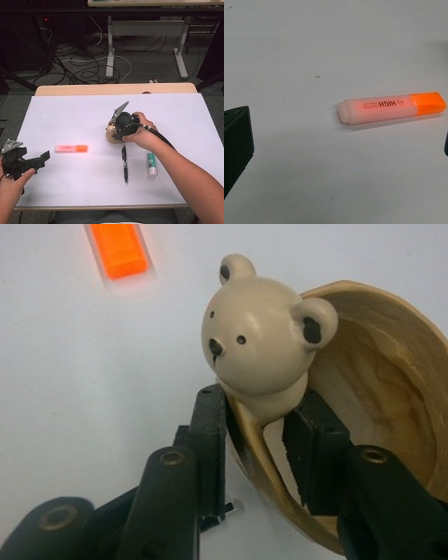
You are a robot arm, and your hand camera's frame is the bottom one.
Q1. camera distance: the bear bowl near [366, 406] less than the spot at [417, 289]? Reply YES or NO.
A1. YES

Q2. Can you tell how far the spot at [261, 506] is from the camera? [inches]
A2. About 6.0in from the camera.

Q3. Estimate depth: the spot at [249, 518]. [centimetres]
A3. The depth is 15.0cm.

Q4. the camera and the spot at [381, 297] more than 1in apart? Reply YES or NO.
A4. YES

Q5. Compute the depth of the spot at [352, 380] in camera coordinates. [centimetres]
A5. The spot at [352, 380] sits about 11.5cm away.

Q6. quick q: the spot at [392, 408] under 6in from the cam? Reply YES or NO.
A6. YES

